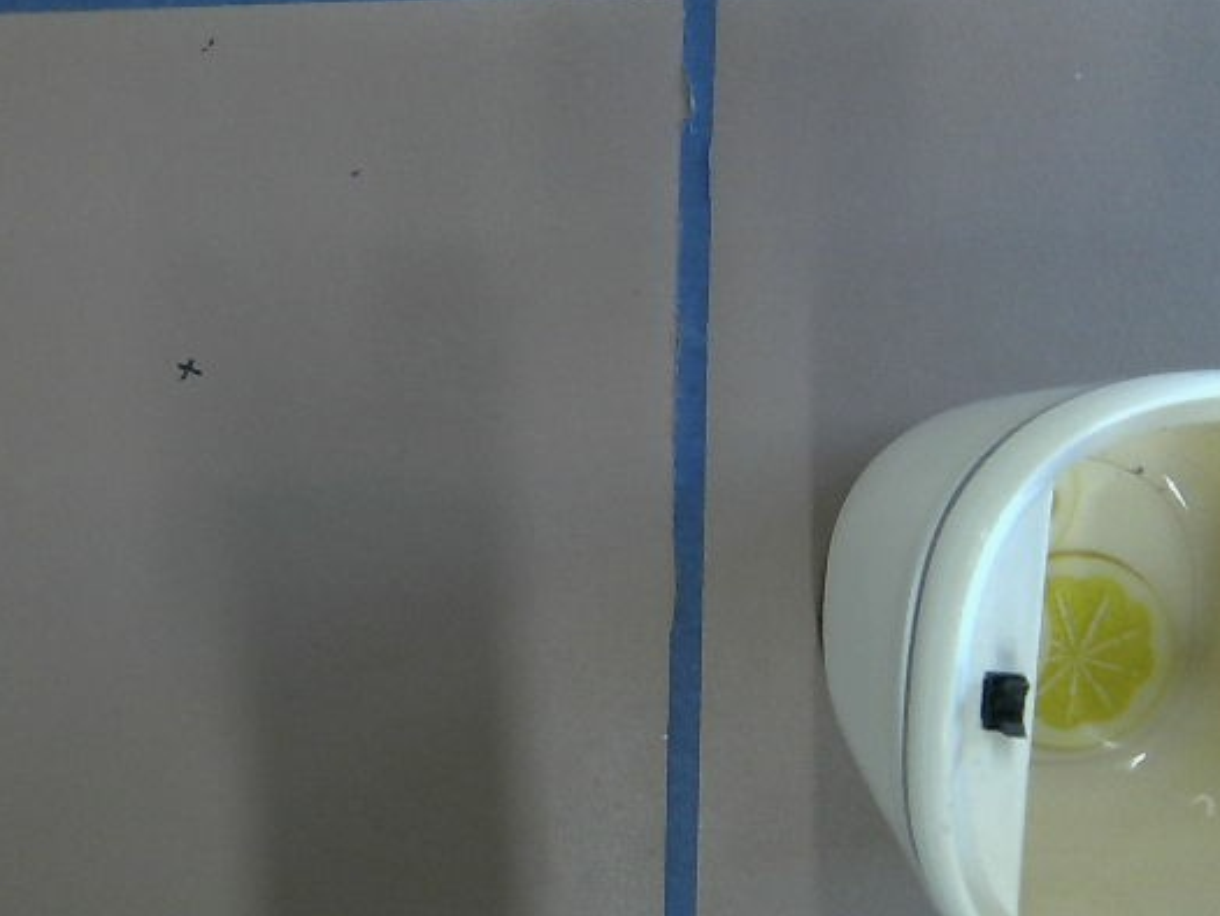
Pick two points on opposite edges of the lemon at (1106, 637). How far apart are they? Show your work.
Actual span: about 5.7 cm
Endpoints: (1097, 745), (1113, 562)
Span in the image = sqrt((1113 - 1097)^2 + (745 - 562)^2) = 184 px
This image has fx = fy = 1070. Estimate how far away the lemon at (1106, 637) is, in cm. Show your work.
Depth = focal length * actual span / span in the image = 1070 * 5.7 / 184 = 33.1 cm
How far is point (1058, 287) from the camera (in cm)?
33.0
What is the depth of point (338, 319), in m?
0.354
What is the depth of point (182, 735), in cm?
36.7
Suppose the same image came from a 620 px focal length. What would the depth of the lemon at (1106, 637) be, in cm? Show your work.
Depth = focal length * actual span / span in the image = 620 * 5.7 / 184 = 19.2 cm
